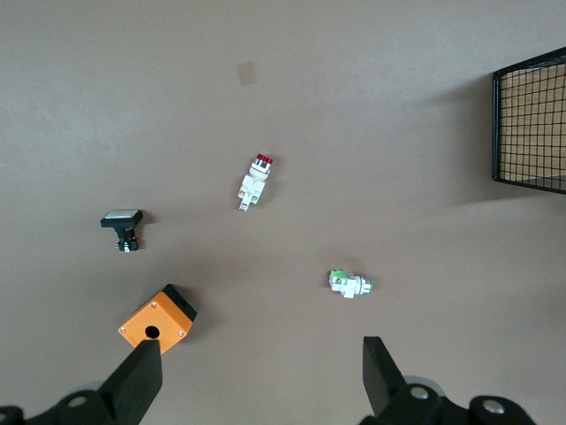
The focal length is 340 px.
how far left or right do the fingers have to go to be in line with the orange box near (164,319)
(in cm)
16.8 centimeters left.

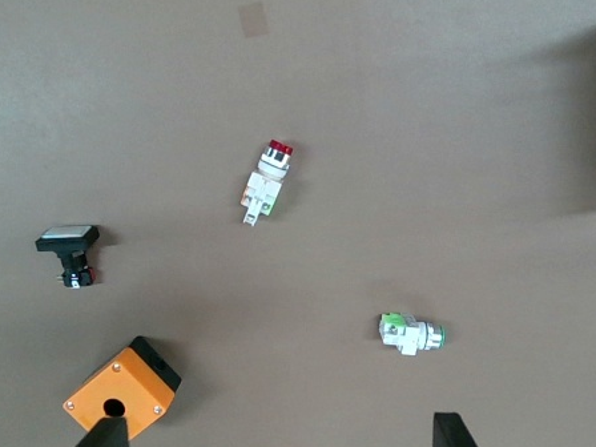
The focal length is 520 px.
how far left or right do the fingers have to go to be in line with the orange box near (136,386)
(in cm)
16.5 centimeters left.

